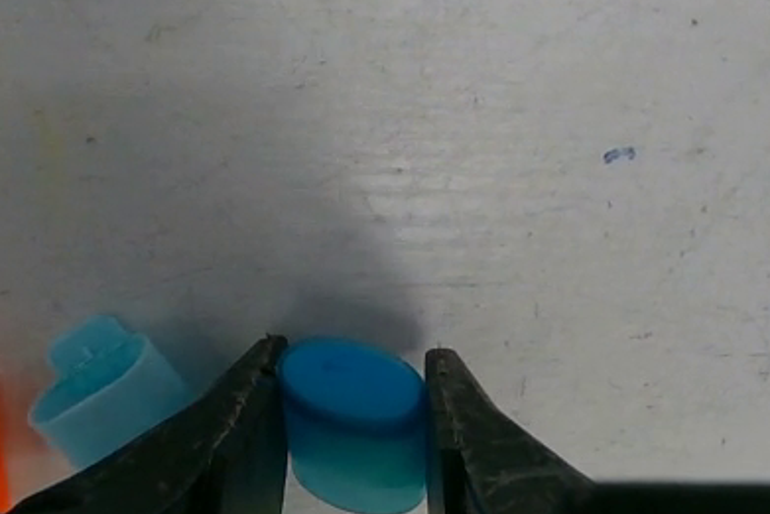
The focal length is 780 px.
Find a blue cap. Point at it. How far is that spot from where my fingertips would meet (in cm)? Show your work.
Where the fingertips would meet: at (359, 362), depth ≈ 14.9 cm
Blue cap: at (353, 422), depth ≈ 11.3 cm
Forward = object depth - fingertip depth = 11.3 - 14.9 = -3.6 cm
Right of the fingertips ≈ 0.0 cm
Down from the fingertips ≈ 0.5 cm
Total distance = sqrt(forward^2 + right^2 + down^2) = sqrt((-3.6)^2 + 0.0^2 + 0.5^2) = 3.6 cm
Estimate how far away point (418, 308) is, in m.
0.154
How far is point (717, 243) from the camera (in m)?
0.167
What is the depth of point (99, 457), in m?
0.129
